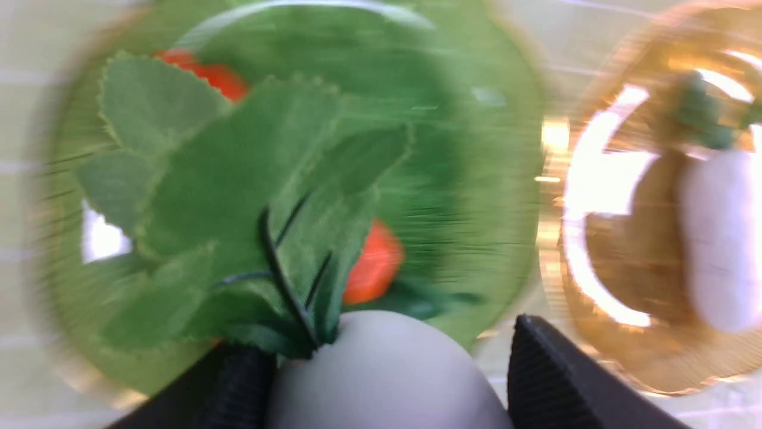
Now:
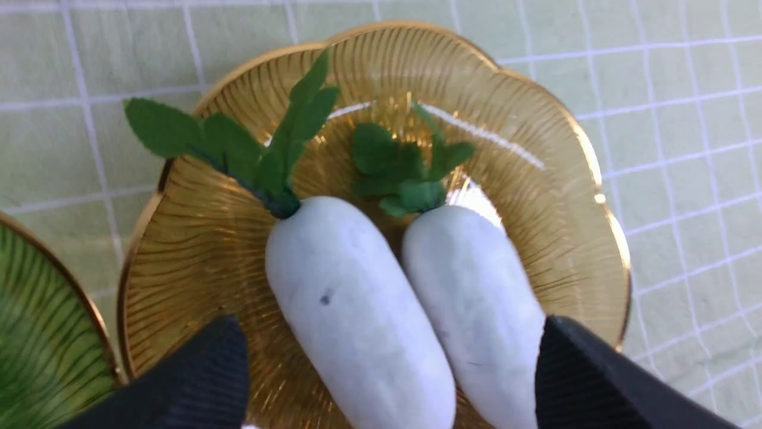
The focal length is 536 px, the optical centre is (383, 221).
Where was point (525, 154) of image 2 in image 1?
out of view
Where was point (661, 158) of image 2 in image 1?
out of view
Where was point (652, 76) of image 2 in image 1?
out of view
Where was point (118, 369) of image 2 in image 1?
[546, 176]
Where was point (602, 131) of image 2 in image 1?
out of view
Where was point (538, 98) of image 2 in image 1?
out of view
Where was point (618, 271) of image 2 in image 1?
out of view
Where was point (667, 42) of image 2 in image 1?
out of view
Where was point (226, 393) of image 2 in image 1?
on the gripper
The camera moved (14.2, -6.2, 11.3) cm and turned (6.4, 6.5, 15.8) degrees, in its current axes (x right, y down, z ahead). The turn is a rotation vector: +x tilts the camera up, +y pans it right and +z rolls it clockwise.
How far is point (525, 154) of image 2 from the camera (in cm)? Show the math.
In image 1: out of view, so can't triangulate
Depth ≈ 29.3 cm
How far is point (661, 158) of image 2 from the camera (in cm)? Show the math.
In image 1: out of view, so can't triangulate
Depth ≈ 37.0 cm
